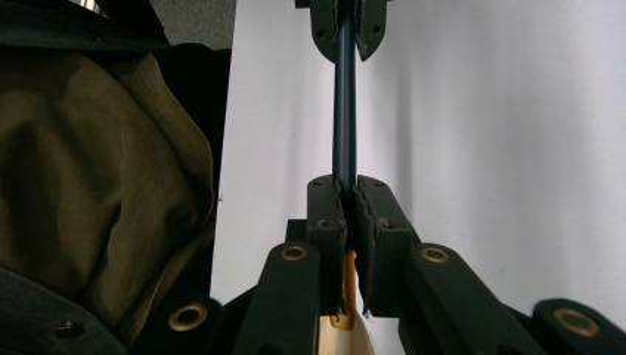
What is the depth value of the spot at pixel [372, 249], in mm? 75 mm
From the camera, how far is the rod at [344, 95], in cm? 9.9 cm
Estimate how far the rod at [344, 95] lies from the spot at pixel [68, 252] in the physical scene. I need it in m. 0.245 m
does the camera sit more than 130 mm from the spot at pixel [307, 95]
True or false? true
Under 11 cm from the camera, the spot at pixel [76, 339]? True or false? false
